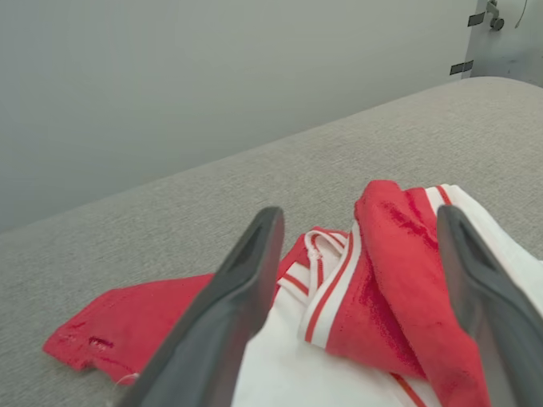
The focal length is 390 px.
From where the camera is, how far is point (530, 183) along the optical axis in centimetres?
33.2

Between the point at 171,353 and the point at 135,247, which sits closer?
the point at 171,353

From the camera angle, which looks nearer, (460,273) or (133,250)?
(460,273)

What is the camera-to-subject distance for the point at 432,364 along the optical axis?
6.38 inches

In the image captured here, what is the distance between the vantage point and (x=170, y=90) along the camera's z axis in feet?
1.776

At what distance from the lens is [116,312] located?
0.772ft

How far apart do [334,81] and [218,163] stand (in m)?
0.323

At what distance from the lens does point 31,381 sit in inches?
8.91

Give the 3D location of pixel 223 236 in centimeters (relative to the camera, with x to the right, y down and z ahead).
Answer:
(-3.5, 2.4, 30.2)

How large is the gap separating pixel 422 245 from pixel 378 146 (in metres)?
0.223

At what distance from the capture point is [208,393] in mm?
68

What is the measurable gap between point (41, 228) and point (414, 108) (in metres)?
0.409

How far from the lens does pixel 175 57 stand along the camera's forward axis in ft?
1.693

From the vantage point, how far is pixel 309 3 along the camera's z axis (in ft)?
1.767

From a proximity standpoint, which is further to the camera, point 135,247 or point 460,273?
point 135,247

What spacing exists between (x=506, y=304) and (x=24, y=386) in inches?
9.62

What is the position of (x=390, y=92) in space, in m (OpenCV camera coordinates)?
(0.219, -0.208, 0.697)

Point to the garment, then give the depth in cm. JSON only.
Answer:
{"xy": [386, 311], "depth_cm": 18.3}
